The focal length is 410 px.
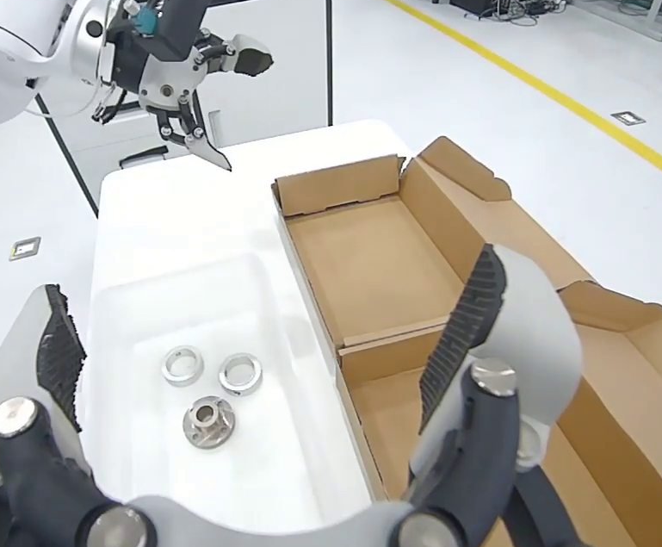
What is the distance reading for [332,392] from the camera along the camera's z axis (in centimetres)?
47.1

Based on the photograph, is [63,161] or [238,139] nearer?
[238,139]

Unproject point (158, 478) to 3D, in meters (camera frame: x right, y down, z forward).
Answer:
(-0.175, 0.206, 0.404)

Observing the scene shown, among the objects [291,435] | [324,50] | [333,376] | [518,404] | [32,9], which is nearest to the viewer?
[518,404]

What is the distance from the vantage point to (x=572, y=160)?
1.948m

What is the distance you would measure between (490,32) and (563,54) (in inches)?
21.68

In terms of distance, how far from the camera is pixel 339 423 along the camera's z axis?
448 mm

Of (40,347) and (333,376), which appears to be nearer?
(40,347)

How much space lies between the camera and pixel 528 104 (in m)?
2.284

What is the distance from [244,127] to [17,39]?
814 mm

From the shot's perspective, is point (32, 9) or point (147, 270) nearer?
point (32, 9)

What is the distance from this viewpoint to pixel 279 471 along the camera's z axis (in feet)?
1.358

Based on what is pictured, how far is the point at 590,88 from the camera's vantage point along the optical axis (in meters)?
2.392

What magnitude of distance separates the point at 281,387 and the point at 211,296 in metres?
0.171

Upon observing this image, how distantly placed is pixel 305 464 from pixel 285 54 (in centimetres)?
94.5

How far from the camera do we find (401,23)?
10.409 feet

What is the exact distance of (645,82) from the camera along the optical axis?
2434mm

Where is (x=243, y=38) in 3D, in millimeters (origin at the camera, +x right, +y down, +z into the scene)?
(-89, -233, 392)

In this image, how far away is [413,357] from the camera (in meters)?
0.474

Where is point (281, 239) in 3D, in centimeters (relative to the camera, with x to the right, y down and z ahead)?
(-8.3, -5.3, 63.7)

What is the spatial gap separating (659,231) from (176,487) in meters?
1.891

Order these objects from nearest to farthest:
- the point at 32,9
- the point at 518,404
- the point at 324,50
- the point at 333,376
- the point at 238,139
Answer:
the point at 518,404 < the point at 32,9 < the point at 333,376 < the point at 324,50 < the point at 238,139

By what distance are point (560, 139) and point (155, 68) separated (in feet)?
7.071
